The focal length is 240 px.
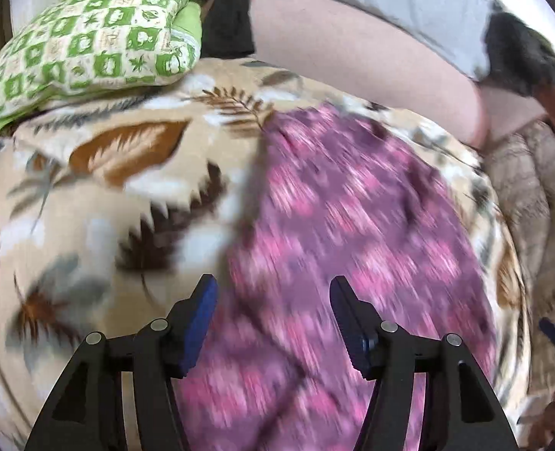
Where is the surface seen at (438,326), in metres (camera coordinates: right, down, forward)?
(0.201, 0.126, 0.223)

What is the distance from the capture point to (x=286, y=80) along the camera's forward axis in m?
0.36

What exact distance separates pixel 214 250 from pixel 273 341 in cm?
10.1

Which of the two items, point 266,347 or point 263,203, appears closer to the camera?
point 266,347

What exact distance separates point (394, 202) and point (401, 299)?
0.13 metres

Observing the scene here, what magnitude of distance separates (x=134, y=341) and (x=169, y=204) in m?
0.18

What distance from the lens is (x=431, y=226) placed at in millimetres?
270

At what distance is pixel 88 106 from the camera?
0.24m

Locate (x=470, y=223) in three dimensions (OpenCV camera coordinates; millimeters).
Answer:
(374, -4, 341)

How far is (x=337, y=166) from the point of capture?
28.4cm

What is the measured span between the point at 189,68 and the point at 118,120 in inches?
4.92

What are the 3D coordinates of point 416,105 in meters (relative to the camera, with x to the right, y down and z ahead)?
(0.307, -0.262, 0.400)

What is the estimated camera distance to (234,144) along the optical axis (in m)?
0.28

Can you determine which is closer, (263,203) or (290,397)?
(290,397)

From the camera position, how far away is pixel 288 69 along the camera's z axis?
355mm

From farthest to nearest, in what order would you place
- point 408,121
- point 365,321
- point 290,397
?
point 408,121
point 290,397
point 365,321

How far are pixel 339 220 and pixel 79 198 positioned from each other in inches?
11.82

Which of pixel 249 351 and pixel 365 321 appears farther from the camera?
pixel 249 351

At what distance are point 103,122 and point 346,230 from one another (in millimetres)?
352

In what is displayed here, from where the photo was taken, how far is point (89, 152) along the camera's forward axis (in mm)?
211

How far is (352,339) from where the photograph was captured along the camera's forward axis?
0.265ft

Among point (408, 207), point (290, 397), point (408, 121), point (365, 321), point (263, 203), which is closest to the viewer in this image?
point (365, 321)

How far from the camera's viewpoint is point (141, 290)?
0.586 ft
